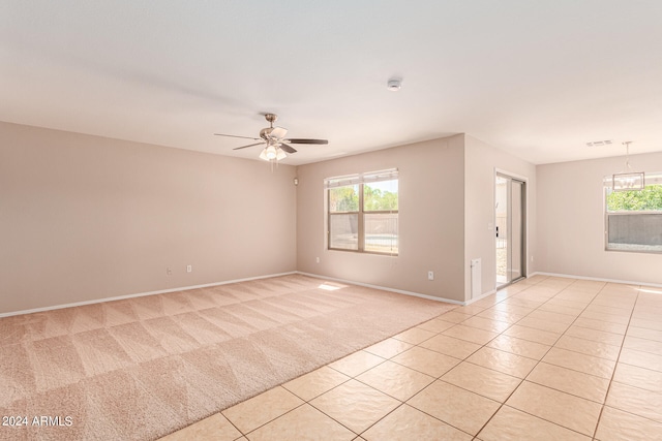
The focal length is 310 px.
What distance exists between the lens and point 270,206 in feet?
21.7

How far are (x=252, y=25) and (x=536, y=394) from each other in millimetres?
3141

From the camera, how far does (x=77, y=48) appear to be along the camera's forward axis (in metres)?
2.24

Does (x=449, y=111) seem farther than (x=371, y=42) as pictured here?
Yes

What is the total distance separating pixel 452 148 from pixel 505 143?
3.60 feet

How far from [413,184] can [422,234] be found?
0.82 metres

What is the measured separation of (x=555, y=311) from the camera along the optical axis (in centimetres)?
416

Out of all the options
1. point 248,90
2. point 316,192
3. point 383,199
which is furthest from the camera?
point 316,192

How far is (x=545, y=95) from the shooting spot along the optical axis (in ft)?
9.97

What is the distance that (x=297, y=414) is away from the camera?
2.01 meters

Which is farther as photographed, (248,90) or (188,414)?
(248,90)

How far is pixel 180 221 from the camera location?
212 inches

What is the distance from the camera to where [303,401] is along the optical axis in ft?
7.07

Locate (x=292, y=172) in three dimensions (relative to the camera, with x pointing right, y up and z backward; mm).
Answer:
(-868, 1065, -7020)

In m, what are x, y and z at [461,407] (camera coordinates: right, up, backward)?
(0.86, -1.24, -2.07)

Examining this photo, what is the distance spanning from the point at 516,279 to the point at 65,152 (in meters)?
7.84

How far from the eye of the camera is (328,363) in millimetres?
2727

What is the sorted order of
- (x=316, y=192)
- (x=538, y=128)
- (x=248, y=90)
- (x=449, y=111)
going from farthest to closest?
(x=316, y=192) > (x=538, y=128) > (x=449, y=111) > (x=248, y=90)

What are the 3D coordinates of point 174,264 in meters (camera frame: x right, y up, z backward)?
(-2.65, -0.75, -5.30)

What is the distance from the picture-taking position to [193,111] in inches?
139

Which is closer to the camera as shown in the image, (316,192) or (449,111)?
(449,111)

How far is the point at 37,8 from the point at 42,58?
74 centimetres

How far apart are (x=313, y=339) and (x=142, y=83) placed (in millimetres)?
2922
